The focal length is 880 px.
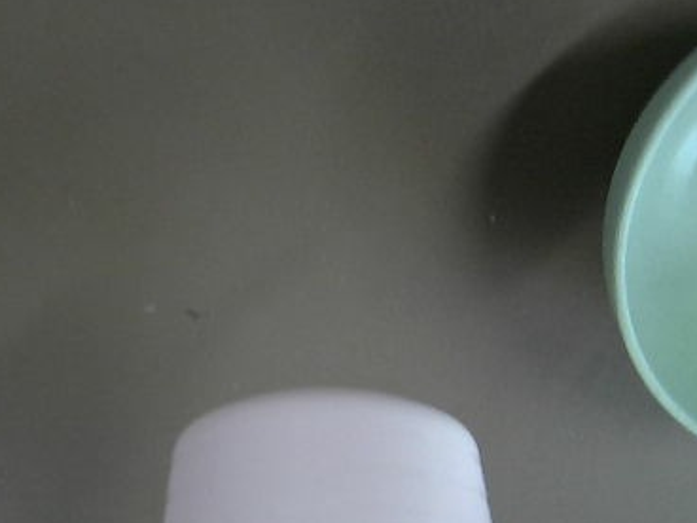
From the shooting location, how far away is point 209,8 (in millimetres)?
263

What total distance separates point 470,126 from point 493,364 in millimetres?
81

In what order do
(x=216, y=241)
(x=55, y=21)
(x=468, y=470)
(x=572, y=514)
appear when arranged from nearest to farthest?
(x=468, y=470) < (x=55, y=21) < (x=216, y=241) < (x=572, y=514)

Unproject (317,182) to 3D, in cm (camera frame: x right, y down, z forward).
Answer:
(-1.0, -2.5, 28.0)

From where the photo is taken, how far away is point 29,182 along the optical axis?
273 millimetres

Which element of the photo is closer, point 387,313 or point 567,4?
point 567,4

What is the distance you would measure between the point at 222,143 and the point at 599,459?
17.0cm

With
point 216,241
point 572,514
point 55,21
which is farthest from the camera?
point 572,514

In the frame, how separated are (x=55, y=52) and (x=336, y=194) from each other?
96mm

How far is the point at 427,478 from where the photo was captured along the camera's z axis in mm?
158

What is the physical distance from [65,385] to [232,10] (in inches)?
5.37

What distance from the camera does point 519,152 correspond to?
281 millimetres

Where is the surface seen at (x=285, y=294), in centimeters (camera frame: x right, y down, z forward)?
(-2.1, 1.1, 28.9)

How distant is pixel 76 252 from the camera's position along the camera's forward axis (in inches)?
11.04

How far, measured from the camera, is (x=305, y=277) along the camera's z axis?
0.946 feet

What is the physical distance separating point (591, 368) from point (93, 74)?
189 millimetres

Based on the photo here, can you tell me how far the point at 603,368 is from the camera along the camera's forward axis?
0.304 metres

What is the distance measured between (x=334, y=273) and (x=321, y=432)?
132 mm

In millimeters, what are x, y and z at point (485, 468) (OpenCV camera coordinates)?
(48, 73, 312)

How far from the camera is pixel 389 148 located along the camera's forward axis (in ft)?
0.914

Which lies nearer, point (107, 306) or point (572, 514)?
point (107, 306)

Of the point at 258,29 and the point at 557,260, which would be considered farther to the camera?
the point at 557,260

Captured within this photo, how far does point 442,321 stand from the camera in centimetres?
29.6
